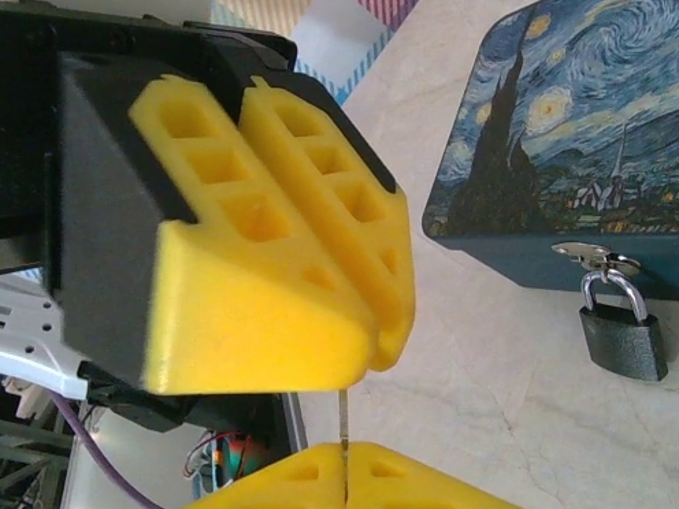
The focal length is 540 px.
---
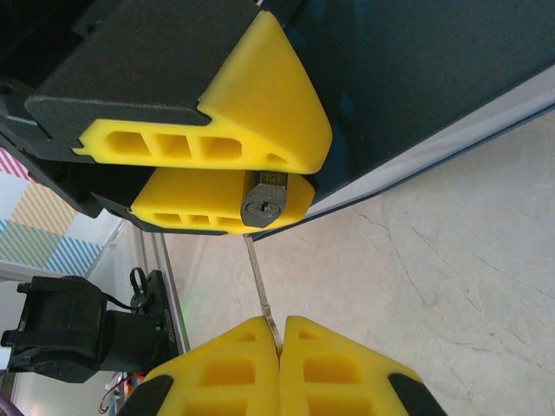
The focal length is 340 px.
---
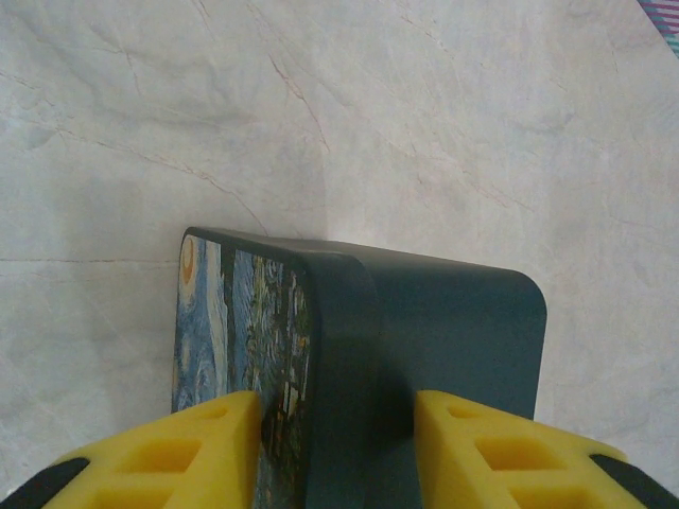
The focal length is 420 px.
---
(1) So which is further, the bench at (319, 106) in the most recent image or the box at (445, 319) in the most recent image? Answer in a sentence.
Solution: Checking the bench at (319, 106) in the most recent image against the box at (445, 319) in the most recent image, the farther from the camera turns out to be the bench.
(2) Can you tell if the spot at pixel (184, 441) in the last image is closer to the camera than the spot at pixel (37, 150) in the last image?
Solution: yes
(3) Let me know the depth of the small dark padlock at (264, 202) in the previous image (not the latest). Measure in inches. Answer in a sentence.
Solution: The z-distance from the camera to the small dark padlock at (264, 202) in the previous image (not the latest) is 4.1 inches.
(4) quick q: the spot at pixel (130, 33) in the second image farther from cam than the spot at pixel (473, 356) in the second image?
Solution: no
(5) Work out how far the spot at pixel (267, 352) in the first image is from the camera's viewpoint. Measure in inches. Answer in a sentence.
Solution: From the lens, the spot at pixel (267, 352) in the first image is about 3.5 inches away.
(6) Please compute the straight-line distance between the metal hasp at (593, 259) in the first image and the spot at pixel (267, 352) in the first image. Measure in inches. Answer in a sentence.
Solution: The distance from the metal hasp at (593, 259) in the first image to the spot at pixel (267, 352) in the first image is 6.5 inches.
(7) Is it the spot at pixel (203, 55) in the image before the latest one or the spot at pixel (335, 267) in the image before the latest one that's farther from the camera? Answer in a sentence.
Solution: Comparing the spot at pixel (335, 267) in the image before the latest one and the spot at pixel (203, 55) in the image before the latest one, the more distant object is the spot at pixel (335, 267) in the image before the latest one.
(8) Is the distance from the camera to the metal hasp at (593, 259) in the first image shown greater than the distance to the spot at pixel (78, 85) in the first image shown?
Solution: yes
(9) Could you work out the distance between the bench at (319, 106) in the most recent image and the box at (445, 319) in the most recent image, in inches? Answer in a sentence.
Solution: Measured in 3D, the distance from the bench at (319, 106) in the most recent image to the box at (445, 319) in the most recent image is 5.9 inches.
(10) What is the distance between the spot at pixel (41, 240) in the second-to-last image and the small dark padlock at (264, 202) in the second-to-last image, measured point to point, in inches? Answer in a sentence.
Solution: A string stretched from the spot at pixel (41, 240) in the second-to-last image to the small dark padlock at (264, 202) in the second-to-last image would measure 26.0 inches.
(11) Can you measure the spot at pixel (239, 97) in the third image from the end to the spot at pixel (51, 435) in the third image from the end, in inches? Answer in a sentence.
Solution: As the crow flies, the spot at pixel (239, 97) in the third image from the end to the spot at pixel (51, 435) in the third image from the end is 151.0 inches.
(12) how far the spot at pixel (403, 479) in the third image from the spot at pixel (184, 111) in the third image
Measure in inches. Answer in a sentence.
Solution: As the crow flies, the spot at pixel (403, 479) in the third image to the spot at pixel (184, 111) in the third image is 6.4 inches.
